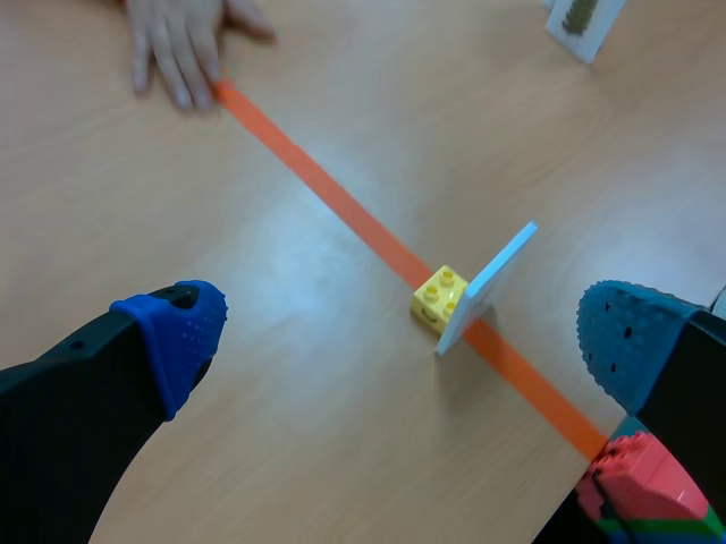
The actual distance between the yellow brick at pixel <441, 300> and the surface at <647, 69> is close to 34.6 cm.
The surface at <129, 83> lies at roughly 35.7 cm from the camera.
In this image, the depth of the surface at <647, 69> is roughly 42.3 cm.
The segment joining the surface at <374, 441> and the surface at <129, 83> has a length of 33.5 cm.
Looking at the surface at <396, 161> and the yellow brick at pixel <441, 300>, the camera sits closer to the yellow brick at pixel <441, 300>.
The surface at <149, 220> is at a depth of 30.2 cm.
